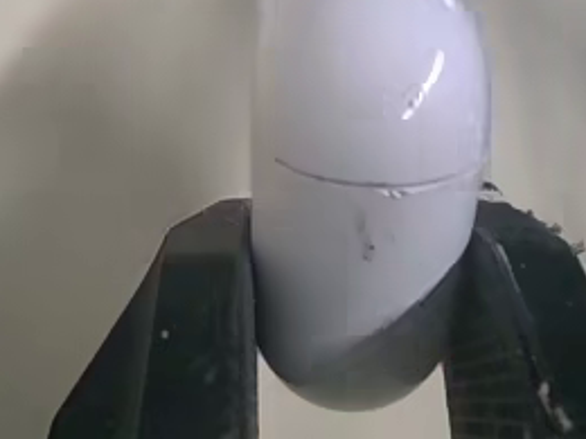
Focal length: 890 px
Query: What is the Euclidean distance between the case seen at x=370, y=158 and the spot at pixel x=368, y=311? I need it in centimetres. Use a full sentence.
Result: The spot at pixel x=368, y=311 lies at a distance from the case seen at x=370, y=158 of about 1.4 cm.
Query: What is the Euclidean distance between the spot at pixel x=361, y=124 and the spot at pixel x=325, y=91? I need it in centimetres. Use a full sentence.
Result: The spot at pixel x=325, y=91 lies at a distance from the spot at pixel x=361, y=124 of about 0.4 cm.
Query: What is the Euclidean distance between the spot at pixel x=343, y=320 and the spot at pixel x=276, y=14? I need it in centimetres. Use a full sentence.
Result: The spot at pixel x=276, y=14 lies at a distance from the spot at pixel x=343, y=320 of about 2.7 cm.
